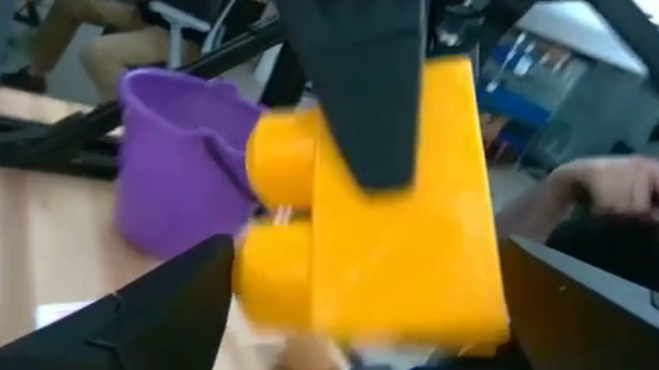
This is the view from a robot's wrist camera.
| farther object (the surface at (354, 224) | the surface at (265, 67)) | surface at (265, 67) |
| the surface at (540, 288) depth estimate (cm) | 9 |
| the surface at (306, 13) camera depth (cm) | 11 |
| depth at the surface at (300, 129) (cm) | 11 |
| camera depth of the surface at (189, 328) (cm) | 8 |
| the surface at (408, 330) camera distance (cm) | 9 |
